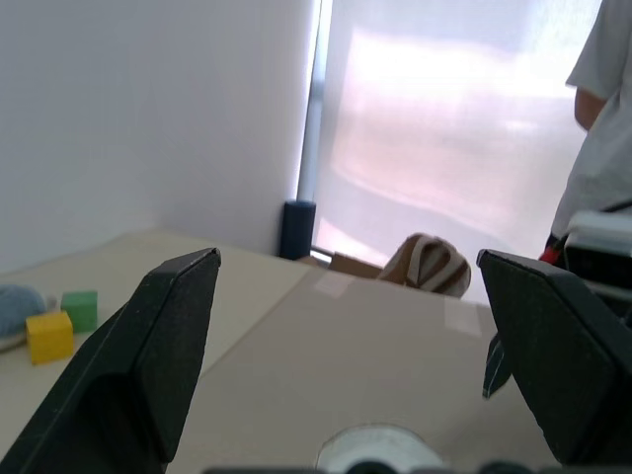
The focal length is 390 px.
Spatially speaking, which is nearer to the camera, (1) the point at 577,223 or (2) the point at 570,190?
(1) the point at 577,223

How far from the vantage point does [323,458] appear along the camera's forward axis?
330 millimetres

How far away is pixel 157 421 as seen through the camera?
0.066m

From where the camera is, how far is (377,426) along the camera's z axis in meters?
0.378

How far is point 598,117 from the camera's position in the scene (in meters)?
0.864

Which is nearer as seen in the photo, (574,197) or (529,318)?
(529,318)

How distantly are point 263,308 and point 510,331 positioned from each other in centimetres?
52.1

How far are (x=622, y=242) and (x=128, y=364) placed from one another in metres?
0.231

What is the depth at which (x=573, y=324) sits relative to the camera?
0.068m

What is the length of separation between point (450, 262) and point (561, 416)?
107.6cm

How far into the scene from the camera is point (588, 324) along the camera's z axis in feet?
0.216

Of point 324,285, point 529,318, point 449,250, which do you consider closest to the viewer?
point 529,318

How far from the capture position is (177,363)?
7.4 cm

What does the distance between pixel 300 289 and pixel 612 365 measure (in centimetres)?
62.4

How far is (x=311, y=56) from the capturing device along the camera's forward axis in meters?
1.328

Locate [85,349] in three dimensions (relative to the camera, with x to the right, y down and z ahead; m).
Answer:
(-0.038, 0.018, 0.063)

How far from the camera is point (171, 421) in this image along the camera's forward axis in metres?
0.071

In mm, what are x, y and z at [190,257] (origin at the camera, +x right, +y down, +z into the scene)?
(-30, 4, 93)

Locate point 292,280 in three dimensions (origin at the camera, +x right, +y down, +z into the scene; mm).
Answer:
(-42, 77, 715)

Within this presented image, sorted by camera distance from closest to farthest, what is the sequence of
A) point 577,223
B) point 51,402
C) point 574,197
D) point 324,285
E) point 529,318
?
point 51,402, point 529,318, point 577,223, point 324,285, point 574,197

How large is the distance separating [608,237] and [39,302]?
54.3cm

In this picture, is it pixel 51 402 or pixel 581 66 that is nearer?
pixel 51 402

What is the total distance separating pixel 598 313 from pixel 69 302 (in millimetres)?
521
